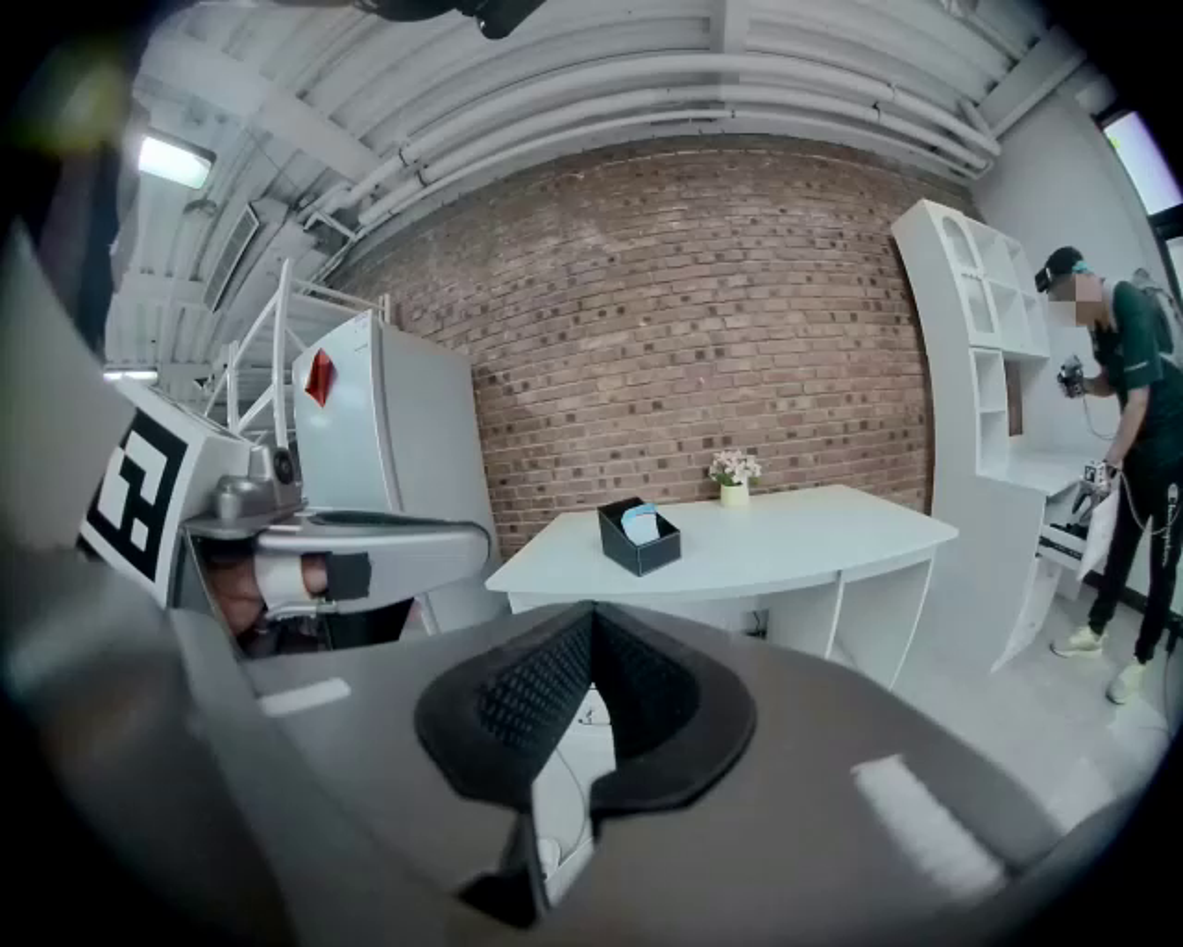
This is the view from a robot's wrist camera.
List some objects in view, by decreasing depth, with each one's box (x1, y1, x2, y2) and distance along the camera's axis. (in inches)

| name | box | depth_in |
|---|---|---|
| flower pot | [721, 483, 749, 507] | 36.5 |
| white refrigerator | [292, 313, 508, 633] | 28.6 |
| blue white packet | [621, 503, 660, 546] | 23.5 |
| black box | [597, 498, 680, 577] | 22.5 |

